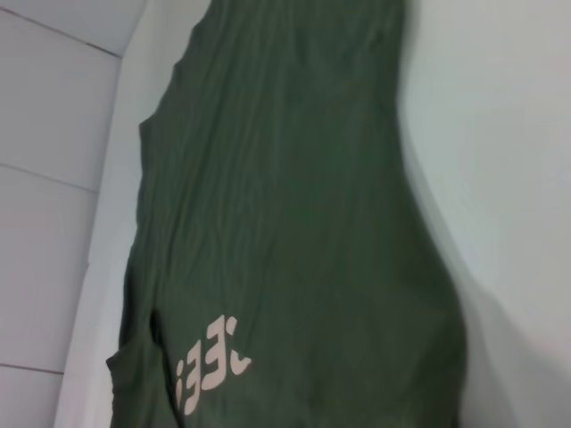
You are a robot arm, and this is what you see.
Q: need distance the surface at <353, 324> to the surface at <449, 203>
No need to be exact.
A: Around 8 cm.
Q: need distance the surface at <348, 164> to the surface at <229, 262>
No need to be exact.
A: Around 16 cm.
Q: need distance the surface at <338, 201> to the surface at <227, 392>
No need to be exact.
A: Around 16 cm.
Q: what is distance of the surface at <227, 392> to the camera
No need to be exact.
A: I'd say 38 cm.
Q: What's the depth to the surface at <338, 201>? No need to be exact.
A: 32 cm, roughly.
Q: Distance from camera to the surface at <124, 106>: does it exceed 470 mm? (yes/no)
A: yes
